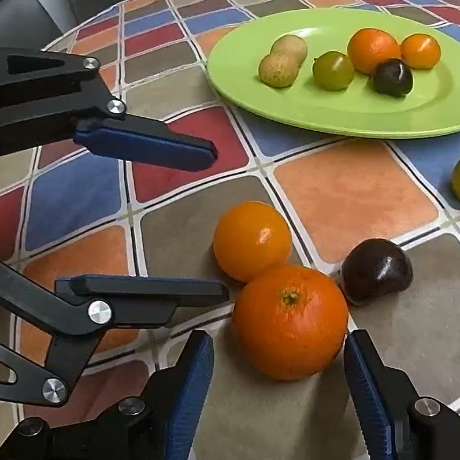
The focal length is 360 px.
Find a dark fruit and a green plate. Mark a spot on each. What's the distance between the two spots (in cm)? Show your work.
Dark fruit: at (377, 268), depth: about 12.9 cm
Green plate: at (448, 99), depth: about 20.7 cm
Offset in the image plane: about 13.2 cm
Depth offset = 20.7 - 12.9 = 7.8 cm
Total distance = sqrt(offset in the image plane^2 + depth offset^2) = sqrt(13.2^2 + 7.8^2) = 15.3 cm
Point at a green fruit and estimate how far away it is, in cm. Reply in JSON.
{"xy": [332, 70], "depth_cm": 21.2}
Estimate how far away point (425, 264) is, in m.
0.151
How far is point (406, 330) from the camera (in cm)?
13.4
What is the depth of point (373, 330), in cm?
13.5
